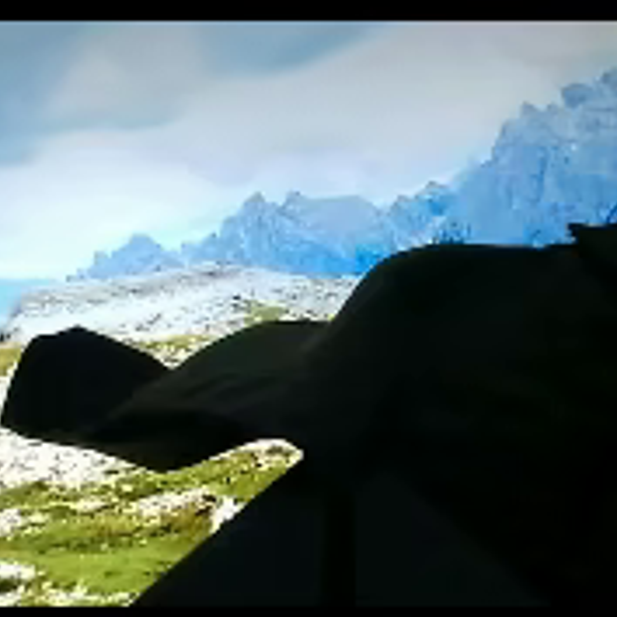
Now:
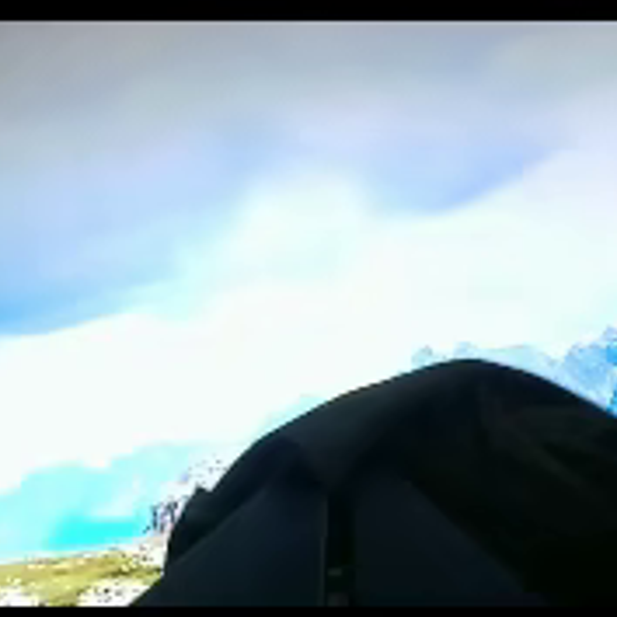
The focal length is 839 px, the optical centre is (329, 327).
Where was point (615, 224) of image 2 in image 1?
[441, 90]
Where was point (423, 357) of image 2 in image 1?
[257, 204]
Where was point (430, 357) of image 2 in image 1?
[263, 204]
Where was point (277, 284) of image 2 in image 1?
[112, 133]
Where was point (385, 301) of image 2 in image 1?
[221, 152]
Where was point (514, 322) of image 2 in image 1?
[344, 175]
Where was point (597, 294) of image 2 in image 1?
[423, 152]
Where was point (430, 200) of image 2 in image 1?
[268, 60]
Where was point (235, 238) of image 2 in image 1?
[70, 88]
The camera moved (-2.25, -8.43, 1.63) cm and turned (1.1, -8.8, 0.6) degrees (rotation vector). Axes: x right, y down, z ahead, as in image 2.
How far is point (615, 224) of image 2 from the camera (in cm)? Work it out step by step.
Match in image 1: (441, 90)
Lens distortion: small
Corrected for the turn = (441, 90) rotated by (-1.1, 8.8, -0.6) degrees = (572, 98)
Parallax in y = 98 - 224 = -126 px
Pixels from centre = 98 - 327 = -229 px
Depth = (focal length * move down - pixels from centre * move ahead) / parallax = (839 * (-8.43) - (-229) * 1.63) / (-126) = (-7072.77 - (-373.27)) / (-126) = -6699.5 / (-126) = 53.2 cm
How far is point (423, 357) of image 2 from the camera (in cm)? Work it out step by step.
Match in image 1: (257, 204)
Lens distortion: small
Corrected for the turn = (257, 204) rotated by (-1.1, 8.8, -0.6) degrees = (385, 221)
Parallax in y = 221 - 357 = -136 px
Pixels from centre = 221 - 327 = -106 px
Depth = (focal length * move down - pixels from centre * move ahead) / parallax = (839 * (-8.43) - (-106) * 1.63) / (-136) = (-7072.77 - (-172.78)) / (-136) = -6899.99 / (-136) = 50.7 cm
